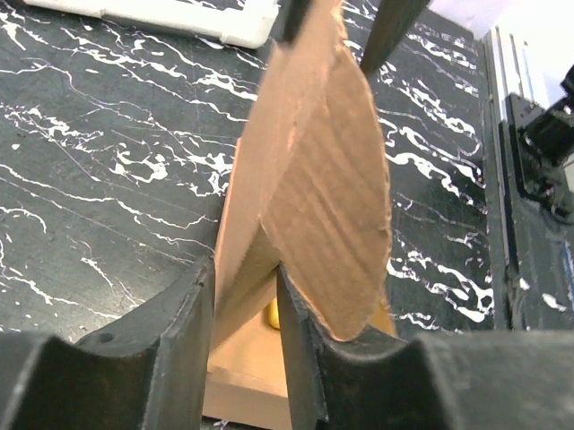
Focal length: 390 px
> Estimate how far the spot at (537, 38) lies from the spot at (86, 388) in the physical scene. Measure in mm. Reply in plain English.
The spot at (86, 388) and the spot at (537, 38) are 863 mm apart.
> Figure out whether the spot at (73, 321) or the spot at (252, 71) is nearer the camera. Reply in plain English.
Between the spot at (73, 321) and the spot at (252, 71), the nearer to the camera turns out to be the spot at (73, 321).
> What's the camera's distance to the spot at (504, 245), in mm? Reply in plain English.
From the viewpoint of this photo, the spot at (504, 245) is 419 mm away.
